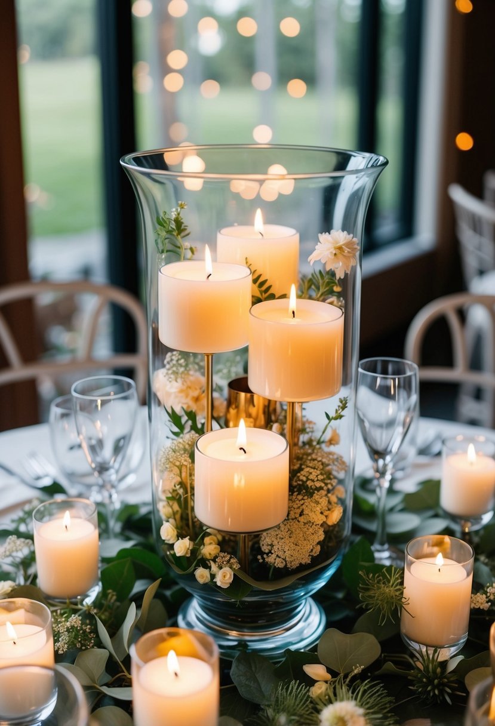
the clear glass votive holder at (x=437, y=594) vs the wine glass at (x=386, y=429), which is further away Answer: the wine glass
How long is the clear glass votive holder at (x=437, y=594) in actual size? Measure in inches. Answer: about 3.4 in
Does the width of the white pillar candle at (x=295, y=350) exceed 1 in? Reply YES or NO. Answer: YES
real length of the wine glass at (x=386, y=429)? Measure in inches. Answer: about 6.7 in
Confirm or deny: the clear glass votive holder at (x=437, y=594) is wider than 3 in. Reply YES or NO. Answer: NO
